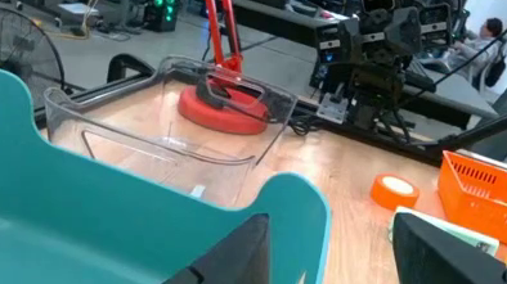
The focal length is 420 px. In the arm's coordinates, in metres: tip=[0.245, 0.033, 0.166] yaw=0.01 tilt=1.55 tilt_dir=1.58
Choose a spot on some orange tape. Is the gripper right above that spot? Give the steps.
Orange tape: at (395, 193)
Going straight down, the gripper lands: below the image
Offset right in the image ≈ 0.164 m
Offset up in the image ≈ 0.381 m
Image right, in the arm's axes = (cos(yaw), sin(yaw)) = (cos(0.01), sin(0.01)) = (1.000, 0.010)
Image up, in the arm's axes = (-sin(yaw), cos(yaw)) = (-0.010, 1.000)
Move = offset right × image right + offset up × image up = 0.164 × (1.000, 0.010) + 0.381 × (-0.010, 1.000) = (0.160, 0.383) m
New position = tip + move = (0.245, 0.033) + (0.160, 0.383) = (0.405, 0.416) m
Distance to move = √(0.160² + 0.383²) = 0.415 m
Lined up (within 0.02 m)? 0.415 ≥ 0.02, so no
